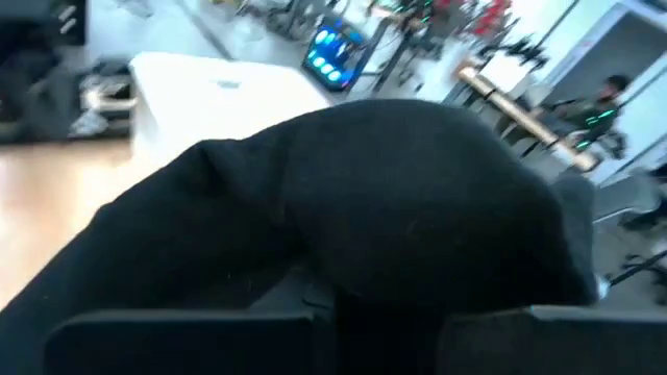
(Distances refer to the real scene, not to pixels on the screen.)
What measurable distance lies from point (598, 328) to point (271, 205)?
0.258ft

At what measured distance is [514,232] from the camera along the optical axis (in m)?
0.075

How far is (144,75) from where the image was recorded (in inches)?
18.31

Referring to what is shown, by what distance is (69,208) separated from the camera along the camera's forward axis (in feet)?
1.635

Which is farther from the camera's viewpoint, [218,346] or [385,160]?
[385,160]

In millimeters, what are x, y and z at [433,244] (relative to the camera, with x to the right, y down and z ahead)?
(22, 13, 78)

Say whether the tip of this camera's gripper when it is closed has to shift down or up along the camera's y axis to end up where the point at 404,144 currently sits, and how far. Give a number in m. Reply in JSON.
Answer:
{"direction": "up", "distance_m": 0.030}

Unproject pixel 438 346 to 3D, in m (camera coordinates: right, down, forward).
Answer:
(0.019, 0.030, 0.064)

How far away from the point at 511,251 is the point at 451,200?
17mm

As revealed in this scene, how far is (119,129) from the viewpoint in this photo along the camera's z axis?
61.9cm

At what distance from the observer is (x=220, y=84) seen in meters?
0.583

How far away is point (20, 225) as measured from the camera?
45.3 cm

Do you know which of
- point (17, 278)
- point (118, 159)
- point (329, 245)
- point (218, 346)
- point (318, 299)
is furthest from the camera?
point (118, 159)

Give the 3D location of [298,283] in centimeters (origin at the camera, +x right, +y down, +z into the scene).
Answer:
(-0.7, 1.9, 6.7)

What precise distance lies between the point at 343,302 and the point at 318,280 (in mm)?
15

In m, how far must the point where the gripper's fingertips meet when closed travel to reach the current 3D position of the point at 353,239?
0.026

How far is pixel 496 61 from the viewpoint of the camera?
8.845ft

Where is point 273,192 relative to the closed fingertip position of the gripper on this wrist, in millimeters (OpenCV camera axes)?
(-28, -18, -11)

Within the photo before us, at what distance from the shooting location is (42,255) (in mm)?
440

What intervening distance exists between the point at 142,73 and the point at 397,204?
500 millimetres

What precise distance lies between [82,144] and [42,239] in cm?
20.5

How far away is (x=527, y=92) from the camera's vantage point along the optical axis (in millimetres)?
2689

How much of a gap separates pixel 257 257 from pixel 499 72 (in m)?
3.054

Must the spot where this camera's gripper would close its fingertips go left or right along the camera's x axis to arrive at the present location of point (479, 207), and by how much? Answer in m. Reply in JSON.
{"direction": "right", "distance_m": 0.023}

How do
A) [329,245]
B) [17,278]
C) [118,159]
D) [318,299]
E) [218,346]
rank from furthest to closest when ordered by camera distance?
[118,159], [17,278], [329,245], [318,299], [218,346]

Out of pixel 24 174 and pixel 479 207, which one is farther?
pixel 24 174

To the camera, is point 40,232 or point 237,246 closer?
point 237,246
